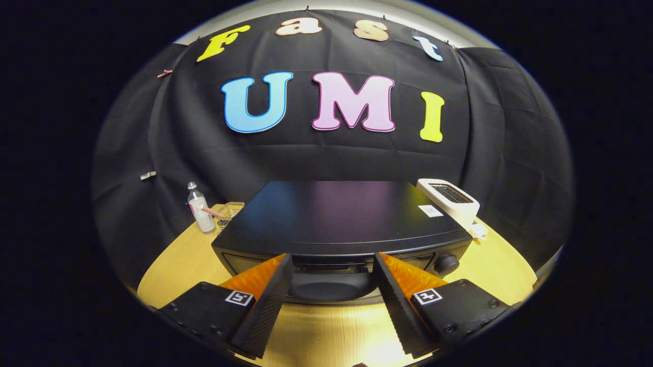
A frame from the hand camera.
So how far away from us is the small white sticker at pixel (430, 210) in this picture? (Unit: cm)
~21.6 cm
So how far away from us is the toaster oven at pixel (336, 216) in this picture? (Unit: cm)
~20.8 cm
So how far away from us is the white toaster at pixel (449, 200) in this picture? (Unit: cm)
~33.9 cm
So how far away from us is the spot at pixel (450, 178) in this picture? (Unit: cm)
~80.2 cm
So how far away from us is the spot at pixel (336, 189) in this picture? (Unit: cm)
~29.3 cm
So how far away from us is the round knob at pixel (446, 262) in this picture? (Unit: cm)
~15.3 cm
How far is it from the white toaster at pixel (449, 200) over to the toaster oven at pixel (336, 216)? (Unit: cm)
~31.3 cm
